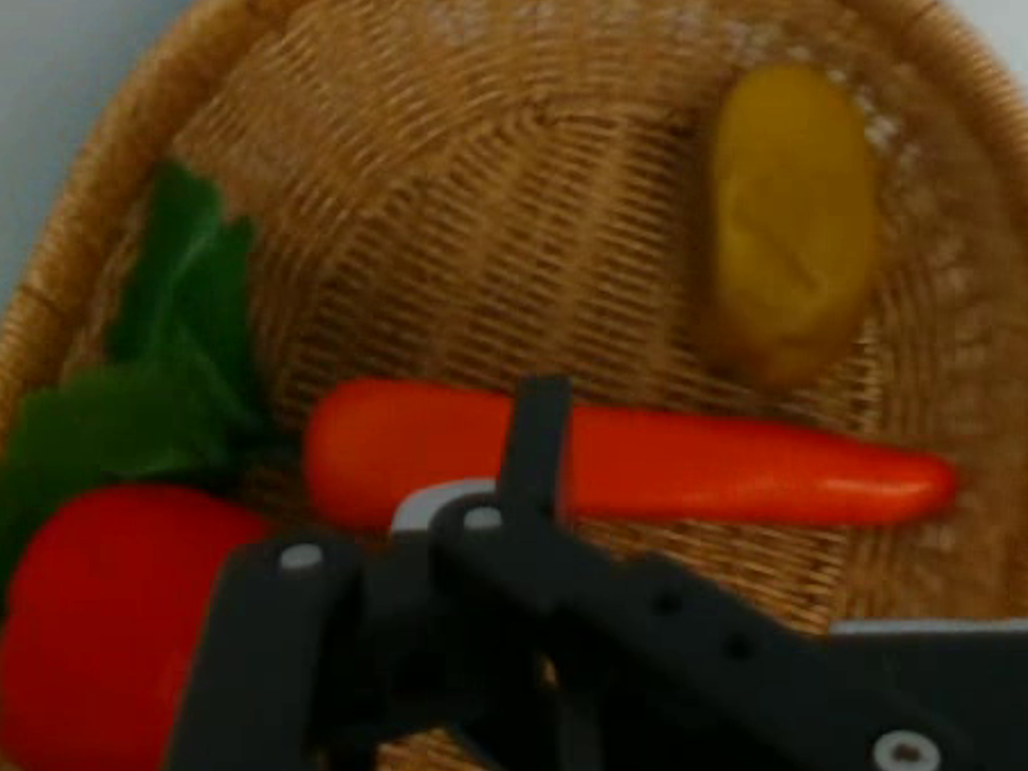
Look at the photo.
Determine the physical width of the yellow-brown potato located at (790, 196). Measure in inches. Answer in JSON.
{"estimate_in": 1.7}

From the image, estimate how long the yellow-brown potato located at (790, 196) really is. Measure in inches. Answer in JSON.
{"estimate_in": 3.5}

